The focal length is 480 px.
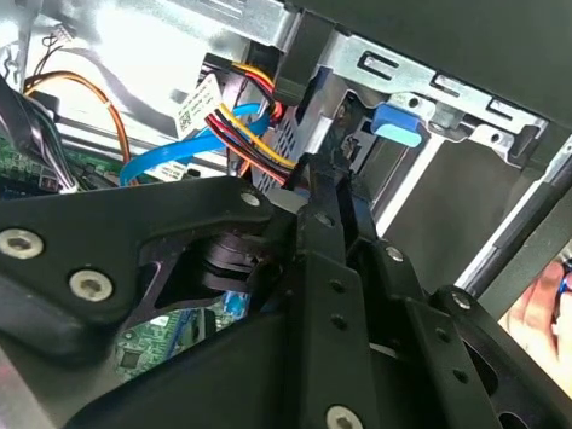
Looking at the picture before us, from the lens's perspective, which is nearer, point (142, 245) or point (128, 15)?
point (142, 245)

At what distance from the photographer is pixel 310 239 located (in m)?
0.106

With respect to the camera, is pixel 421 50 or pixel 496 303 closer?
pixel 421 50

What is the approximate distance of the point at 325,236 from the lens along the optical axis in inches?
4.36

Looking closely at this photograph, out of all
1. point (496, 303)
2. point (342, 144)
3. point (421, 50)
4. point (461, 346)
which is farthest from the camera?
point (496, 303)

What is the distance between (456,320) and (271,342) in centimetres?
5.2

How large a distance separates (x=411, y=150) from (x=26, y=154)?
0.172m

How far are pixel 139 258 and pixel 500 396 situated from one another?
0.254 feet

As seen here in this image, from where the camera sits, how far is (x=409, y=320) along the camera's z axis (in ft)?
0.306

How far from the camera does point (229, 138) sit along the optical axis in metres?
0.173

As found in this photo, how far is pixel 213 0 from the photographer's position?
12.2 cm

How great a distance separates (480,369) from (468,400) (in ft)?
0.104

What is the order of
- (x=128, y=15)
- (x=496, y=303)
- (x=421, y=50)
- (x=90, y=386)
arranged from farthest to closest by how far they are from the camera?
(x=128, y=15) > (x=496, y=303) > (x=421, y=50) > (x=90, y=386)

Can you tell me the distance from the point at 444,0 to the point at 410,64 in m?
0.019

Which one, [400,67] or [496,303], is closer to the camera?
[400,67]

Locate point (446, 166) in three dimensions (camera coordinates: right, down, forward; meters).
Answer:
(0.086, -0.026, 0.253)

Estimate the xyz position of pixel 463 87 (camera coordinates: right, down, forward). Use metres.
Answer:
(0.054, -0.039, 0.145)

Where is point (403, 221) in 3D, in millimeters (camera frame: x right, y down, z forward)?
(70, 4, 286)

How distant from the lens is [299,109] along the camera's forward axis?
0.671ft

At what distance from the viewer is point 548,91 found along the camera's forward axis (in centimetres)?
14.4

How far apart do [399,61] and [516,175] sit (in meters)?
0.083

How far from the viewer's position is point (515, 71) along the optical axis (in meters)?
0.139

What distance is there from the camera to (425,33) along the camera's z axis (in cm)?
13.0
